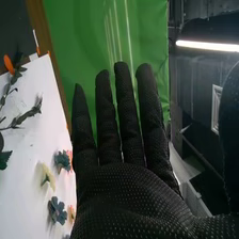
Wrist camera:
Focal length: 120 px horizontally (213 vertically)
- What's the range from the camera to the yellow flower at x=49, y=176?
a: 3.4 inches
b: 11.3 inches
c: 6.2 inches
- b
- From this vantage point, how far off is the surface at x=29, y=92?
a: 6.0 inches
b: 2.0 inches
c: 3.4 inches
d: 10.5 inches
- d
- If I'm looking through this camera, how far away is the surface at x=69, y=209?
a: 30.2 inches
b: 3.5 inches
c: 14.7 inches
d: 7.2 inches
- c
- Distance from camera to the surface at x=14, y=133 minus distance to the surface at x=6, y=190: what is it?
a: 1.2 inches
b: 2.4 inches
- a
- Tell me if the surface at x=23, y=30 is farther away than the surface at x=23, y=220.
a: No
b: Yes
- b
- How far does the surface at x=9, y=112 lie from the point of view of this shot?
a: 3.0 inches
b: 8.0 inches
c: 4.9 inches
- b
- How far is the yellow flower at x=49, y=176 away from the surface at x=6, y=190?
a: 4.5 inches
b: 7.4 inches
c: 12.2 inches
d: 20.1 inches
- a
